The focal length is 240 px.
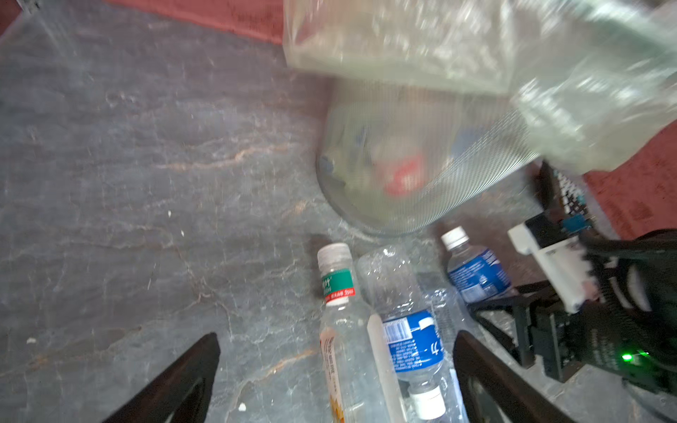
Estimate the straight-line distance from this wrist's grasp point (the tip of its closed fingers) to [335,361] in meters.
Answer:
0.148

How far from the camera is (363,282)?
0.921ft

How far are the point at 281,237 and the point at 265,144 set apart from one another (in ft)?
0.475

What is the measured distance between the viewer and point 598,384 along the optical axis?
34.6cm

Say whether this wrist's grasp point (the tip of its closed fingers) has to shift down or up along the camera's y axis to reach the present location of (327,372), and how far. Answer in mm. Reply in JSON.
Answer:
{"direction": "down", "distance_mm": 89}

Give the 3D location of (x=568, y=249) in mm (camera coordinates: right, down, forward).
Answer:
(232, 37, 235)

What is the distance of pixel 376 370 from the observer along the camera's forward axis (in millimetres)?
224

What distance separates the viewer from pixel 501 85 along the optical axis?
5.01 inches

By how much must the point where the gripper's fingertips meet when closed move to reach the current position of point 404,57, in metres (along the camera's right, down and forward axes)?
(0.038, -0.130, 0.036)

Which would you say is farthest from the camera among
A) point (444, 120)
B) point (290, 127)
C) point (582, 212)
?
point (582, 212)

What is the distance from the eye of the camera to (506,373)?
7.1 cm

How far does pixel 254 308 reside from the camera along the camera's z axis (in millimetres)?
263

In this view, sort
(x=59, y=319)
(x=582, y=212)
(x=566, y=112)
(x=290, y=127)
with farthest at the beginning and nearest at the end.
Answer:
(x=582, y=212) → (x=290, y=127) → (x=59, y=319) → (x=566, y=112)

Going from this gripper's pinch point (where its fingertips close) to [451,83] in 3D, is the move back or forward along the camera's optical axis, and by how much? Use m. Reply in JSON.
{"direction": "forward", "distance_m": 0.038}

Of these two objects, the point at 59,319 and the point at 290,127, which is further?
the point at 290,127

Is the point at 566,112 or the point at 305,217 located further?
the point at 305,217

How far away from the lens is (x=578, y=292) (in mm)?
221

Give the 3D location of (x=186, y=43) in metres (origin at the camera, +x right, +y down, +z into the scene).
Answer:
(-0.258, -0.269, 0.409)

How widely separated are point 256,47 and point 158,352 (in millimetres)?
480

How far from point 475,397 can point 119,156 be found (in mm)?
400

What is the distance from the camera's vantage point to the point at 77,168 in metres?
0.274

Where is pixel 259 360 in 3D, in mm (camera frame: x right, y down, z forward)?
(-79, 145, 244)

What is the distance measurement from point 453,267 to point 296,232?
21.7 cm

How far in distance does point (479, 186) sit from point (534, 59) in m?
0.130

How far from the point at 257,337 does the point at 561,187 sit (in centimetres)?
63.7

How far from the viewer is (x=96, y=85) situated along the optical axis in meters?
0.327

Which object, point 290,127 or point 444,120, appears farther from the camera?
point 290,127
